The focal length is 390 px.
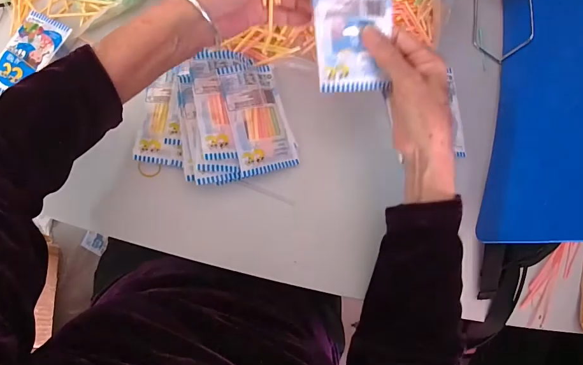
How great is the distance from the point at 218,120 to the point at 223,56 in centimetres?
6.9

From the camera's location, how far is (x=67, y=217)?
34.8cm

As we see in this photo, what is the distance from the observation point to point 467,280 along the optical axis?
0.41 m

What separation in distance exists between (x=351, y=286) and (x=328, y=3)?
0.27 metres

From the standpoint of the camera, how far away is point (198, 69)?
34.7cm

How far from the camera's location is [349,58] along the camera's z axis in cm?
32.2

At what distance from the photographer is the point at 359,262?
0.40m

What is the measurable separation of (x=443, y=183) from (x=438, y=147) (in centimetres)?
3.1

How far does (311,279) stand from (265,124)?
15.8 centimetres

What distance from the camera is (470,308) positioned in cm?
40.5

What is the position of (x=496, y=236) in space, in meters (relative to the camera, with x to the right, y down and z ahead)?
(0.246, 0.061, 0.415)

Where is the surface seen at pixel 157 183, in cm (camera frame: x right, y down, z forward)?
(-13.2, 0.1, 37.1)

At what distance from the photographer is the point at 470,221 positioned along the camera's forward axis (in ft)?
1.36

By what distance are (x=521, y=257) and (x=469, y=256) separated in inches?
3.76

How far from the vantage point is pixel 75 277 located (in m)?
0.94

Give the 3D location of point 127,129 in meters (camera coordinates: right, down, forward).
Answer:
(-0.166, -0.055, 0.372)

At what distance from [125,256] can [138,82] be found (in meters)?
0.34

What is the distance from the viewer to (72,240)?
37.31 inches
